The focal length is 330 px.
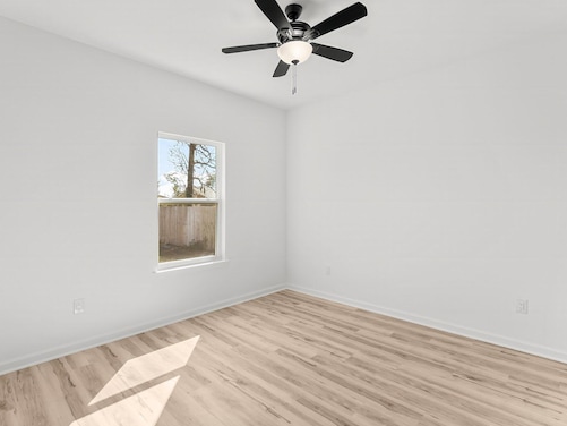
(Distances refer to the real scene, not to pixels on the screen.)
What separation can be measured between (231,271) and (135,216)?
1.47 m

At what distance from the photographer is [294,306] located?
4.16 meters

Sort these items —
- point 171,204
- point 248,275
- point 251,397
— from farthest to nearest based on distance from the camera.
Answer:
point 248,275 → point 171,204 → point 251,397

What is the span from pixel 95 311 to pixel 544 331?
395 centimetres

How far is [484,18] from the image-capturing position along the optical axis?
8.47 ft

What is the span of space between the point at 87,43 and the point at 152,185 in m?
1.40

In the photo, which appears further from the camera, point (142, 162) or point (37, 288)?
point (142, 162)

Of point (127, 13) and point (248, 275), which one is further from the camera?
point (248, 275)

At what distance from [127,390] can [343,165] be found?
331cm

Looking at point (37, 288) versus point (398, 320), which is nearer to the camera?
point (37, 288)

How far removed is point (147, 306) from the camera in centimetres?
333

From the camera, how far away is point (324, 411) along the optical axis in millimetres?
2115

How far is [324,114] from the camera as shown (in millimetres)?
4465

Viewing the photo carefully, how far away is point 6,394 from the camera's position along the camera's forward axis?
217 cm

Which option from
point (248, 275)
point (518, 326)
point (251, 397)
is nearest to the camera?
point (251, 397)

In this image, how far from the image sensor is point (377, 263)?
13.1ft

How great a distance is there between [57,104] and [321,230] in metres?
3.29

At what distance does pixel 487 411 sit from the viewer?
7.11ft

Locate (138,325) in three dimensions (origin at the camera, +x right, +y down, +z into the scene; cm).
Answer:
(-146, 113, 324)

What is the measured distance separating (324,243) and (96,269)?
2.76 m

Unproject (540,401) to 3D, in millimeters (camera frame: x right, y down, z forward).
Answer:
(1698, 1247, 2302)

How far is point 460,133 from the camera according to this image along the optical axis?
3.36 metres

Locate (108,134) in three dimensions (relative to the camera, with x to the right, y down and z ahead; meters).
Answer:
(-1.66, -0.74, 2.98)
